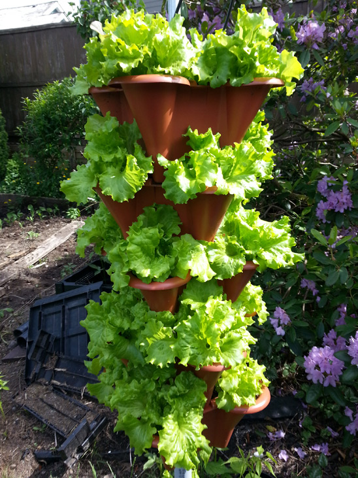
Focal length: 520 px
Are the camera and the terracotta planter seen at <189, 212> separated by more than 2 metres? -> nope
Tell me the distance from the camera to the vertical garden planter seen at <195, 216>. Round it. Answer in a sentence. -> In camera coordinates, the vertical garden planter seen at <195, 216> has a depth of 1.06 metres.
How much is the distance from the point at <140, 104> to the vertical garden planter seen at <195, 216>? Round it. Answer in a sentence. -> The direct distance between the point at <140, 104> and the vertical garden planter seen at <195, 216> works out to 0.25 metres.
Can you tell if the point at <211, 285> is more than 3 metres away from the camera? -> nope
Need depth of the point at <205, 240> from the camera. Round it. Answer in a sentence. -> Measured from the camera, the point at <205, 240> is 1.10 metres away.
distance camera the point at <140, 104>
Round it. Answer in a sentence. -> Seen from the camera, the point at <140, 104> lies at a depth of 0.94 metres.
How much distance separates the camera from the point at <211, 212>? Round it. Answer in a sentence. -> The photo places the point at <211, 212> at a depth of 1.05 metres.
